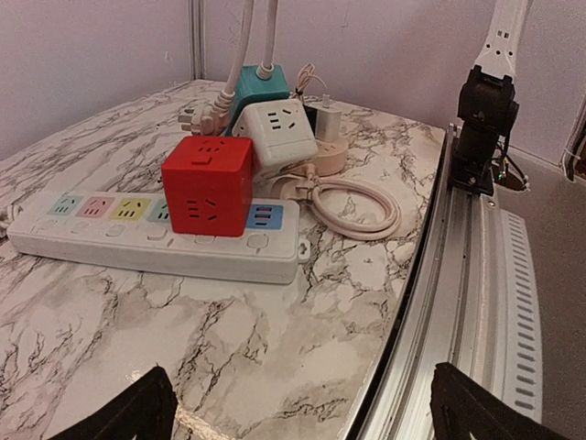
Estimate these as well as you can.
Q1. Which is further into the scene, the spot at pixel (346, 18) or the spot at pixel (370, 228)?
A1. spot at pixel (346, 18)

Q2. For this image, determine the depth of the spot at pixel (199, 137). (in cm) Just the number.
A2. 24.1

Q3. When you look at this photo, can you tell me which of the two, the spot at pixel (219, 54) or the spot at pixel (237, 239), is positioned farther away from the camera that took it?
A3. spot at pixel (219, 54)

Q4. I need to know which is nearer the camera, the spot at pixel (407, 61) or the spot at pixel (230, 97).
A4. spot at pixel (230, 97)

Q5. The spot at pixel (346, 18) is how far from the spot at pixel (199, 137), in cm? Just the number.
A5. 55.6

